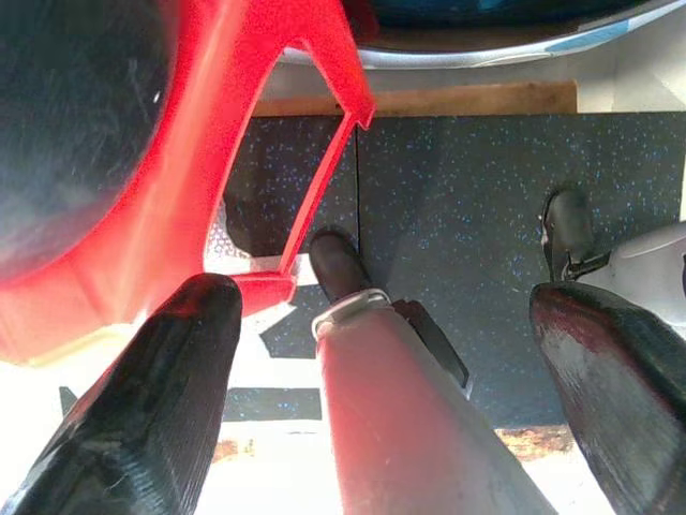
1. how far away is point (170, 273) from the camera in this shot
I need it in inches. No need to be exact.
9 in
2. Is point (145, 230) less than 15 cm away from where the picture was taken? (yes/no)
no
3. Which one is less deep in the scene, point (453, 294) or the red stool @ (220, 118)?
the red stool @ (220, 118)
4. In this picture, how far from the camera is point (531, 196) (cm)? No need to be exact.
64 cm
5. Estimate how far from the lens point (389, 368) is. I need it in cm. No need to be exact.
20 cm
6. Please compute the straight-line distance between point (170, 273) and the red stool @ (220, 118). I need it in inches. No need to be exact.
3 in
